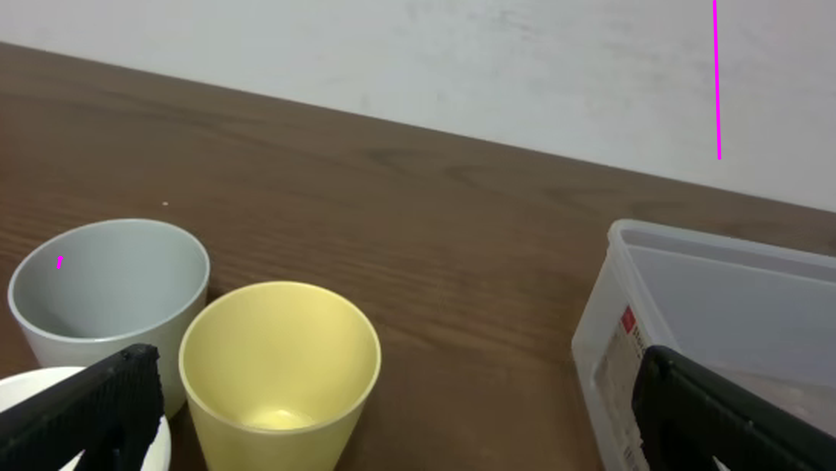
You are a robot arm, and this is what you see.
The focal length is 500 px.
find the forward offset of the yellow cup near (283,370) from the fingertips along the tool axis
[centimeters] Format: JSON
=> {"result_cm": 11.0}
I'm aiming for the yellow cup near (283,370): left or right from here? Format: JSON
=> {"result": "left"}
